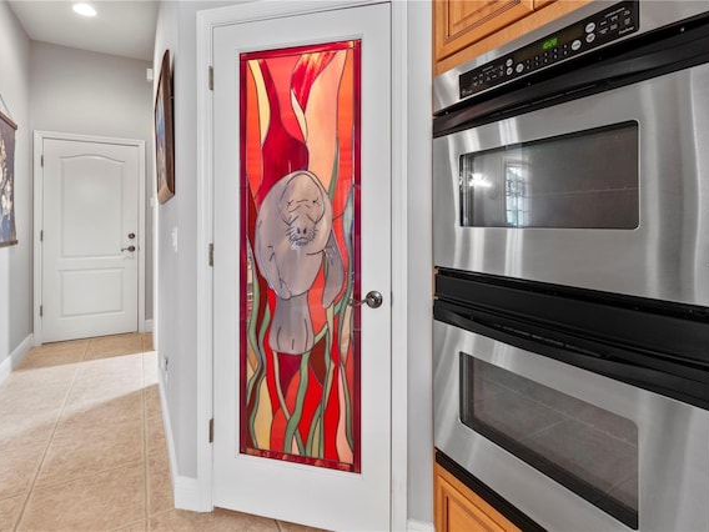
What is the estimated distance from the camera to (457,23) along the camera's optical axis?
127 cm

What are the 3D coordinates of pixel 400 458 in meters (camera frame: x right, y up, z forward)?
(0.17, -0.71, 1.66)

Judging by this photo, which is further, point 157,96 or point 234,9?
point 157,96

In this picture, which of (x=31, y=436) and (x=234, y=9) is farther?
(x=31, y=436)

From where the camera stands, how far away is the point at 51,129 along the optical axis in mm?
4664

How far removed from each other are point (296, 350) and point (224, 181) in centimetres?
74

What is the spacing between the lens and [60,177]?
476 centimetres

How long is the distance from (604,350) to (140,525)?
1.88 meters

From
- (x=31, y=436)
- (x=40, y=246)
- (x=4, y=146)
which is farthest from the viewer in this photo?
(x=40, y=246)

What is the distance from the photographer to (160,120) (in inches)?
104

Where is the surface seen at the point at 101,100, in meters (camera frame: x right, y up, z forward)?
(-2.71, 1.77, 4.86)

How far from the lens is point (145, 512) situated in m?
1.92

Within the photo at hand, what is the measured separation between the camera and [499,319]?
1133 mm

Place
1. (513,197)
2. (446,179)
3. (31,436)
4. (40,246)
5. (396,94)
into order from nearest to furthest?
(513,197) → (446,179) → (396,94) → (31,436) → (40,246)

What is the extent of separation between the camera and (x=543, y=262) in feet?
3.29

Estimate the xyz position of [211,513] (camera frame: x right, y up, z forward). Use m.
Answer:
(-0.60, -1.04, 1.91)

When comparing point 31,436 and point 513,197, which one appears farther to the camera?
point 31,436

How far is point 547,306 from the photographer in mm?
999

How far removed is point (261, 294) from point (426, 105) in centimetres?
95

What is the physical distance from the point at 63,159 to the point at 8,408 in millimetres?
2779

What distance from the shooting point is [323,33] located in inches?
66.4

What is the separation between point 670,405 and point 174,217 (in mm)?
2111

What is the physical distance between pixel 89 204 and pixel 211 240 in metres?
3.87
